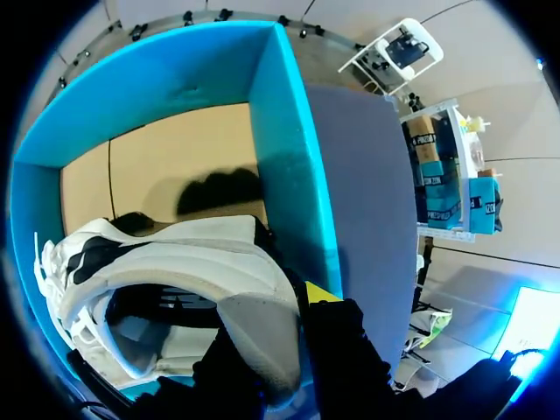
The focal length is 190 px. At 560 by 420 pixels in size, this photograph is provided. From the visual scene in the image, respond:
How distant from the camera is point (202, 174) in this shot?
0.197 metres

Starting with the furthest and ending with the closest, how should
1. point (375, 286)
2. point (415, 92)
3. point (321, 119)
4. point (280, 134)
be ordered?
point (415, 92) → point (375, 286) → point (321, 119) → point (280, 134)

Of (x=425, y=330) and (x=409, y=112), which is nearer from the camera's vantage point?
(x=425, y=330)

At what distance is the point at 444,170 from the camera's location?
32.02 inches

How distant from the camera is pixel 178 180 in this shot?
187 mm

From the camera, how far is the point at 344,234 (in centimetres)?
27.7

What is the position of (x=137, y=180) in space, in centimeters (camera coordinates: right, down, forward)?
(-19.3, -4.3, 16.7)

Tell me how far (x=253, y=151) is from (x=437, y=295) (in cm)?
184.4

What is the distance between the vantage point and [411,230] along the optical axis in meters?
0.341

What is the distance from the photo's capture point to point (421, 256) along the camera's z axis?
1.407 meters

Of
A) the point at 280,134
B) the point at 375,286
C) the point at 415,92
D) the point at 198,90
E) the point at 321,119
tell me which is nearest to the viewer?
the point at 280,134

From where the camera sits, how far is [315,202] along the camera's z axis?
0.104 m

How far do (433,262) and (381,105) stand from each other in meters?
1.823

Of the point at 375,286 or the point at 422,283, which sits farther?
the point at 422,283

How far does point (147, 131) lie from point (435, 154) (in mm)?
1230

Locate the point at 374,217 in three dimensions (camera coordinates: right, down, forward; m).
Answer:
(0.143, 0.004, 0.298)

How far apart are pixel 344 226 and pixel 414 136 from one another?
1.040 metres

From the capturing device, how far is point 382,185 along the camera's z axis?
0.302 meters

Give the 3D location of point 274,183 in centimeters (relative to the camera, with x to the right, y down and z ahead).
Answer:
(-1.7, -3.0, 17.0)

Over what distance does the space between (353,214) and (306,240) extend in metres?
0.180

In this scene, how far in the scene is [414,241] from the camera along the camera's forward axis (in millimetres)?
348
